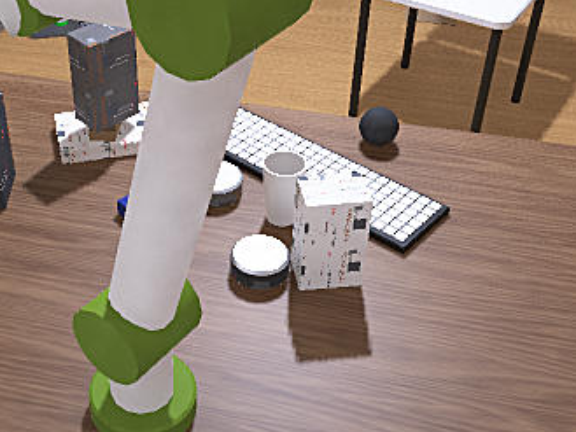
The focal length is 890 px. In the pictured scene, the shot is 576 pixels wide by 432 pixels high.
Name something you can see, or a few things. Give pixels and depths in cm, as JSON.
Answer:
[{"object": "ball", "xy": [379, 126], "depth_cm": 151.4}, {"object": "can", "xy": [259, 261], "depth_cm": 126.8}, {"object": "cup", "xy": [280, 184], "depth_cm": 132.0}]

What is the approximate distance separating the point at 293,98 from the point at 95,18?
2.062 metres

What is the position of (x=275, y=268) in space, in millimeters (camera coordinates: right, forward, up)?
(-18, 1259, -73)

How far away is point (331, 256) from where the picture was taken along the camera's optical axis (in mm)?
1246

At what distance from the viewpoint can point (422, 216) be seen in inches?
54.91

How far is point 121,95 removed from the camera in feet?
4.808

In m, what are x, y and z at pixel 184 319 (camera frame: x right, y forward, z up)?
(-0.116, 0.996, -0.115)

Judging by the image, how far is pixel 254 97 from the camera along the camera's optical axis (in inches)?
114.44

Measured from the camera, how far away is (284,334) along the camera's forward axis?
47.71 inches

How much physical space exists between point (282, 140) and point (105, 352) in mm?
652

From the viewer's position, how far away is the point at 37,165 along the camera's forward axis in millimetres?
1468

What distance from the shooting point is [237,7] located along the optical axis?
2.023 feet

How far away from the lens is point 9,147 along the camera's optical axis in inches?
54.98
